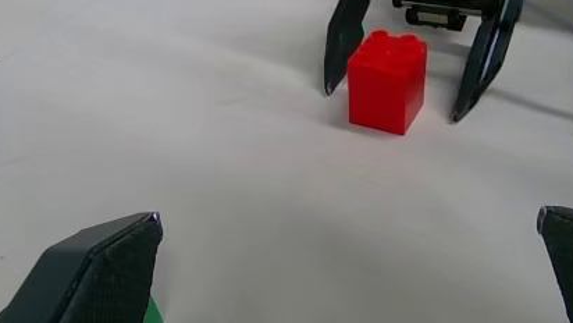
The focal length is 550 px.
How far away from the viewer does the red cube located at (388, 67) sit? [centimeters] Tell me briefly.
The red cube located at (388, 67) sits about 26.0 centimetres away.
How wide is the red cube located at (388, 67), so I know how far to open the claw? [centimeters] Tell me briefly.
Best guess: 3.8 centimetres.
